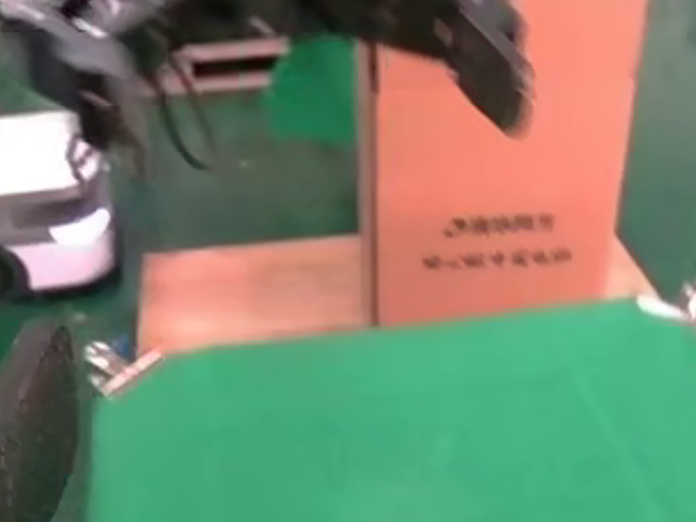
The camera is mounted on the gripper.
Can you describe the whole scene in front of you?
A flat surface with a smooth covering fills the foreground, with metal clips at its edges. Behind it stands a tall cardboard box with dark printed writing, and a white wheeled machine or vehicle sits off to the left. Dark, blurry parts hang into view at the top, and the whole picture is somewhat blurred.
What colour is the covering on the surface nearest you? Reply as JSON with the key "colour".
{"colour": "green"}
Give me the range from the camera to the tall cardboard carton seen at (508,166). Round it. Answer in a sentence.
The distance between the lens and the tall cardboard carton seen at (508,166) is 42 in.
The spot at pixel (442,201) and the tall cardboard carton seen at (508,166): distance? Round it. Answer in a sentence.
distance from the spot at pixel (442,201) to the tall cardboard carton seen at (508,166) is roughly 3 in
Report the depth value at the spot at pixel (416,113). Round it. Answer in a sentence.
The camera sees the spot at pixel (416,113) at a depth of 40 in.
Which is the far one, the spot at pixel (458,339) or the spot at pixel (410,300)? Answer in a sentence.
Out of the spot at pixel (458,339) and the spot at pixel (410,300), the one further from the camera is the spot at pixel (410,300).
